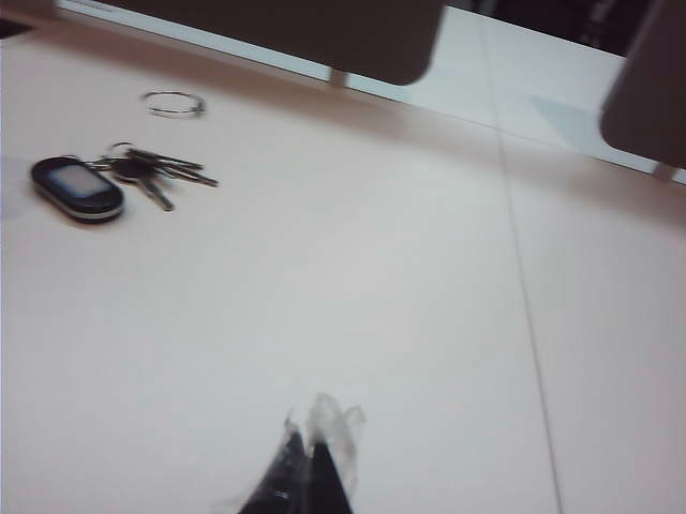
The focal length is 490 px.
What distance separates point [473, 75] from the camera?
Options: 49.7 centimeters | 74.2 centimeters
74.2 centimeters
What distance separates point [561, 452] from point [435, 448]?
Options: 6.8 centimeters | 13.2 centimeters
6.8 centimeters
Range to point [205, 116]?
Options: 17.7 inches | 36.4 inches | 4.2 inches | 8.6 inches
17.7 inches
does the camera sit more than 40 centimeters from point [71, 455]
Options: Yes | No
No
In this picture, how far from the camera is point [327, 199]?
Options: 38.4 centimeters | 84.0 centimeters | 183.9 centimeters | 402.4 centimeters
38.4 centimeters
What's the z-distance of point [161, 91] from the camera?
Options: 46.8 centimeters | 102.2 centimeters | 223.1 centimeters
46.8 centimeters
